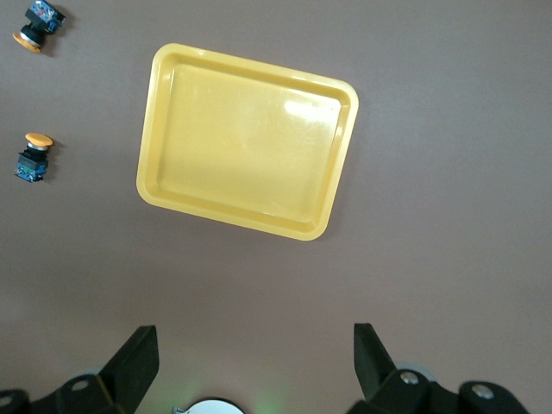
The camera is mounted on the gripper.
1. Move the yellow-capped button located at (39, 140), not the camera: which way, horizontally, gets it centred in the image?
Right
2. Would the tray located at (246, 137) turn out too wide for fingers spreading to 0.58 meters? (yes/no)
No
3. Could you check if the tray located at (246, 137) is to the left or right of the yellow-capped button in this image?
Right
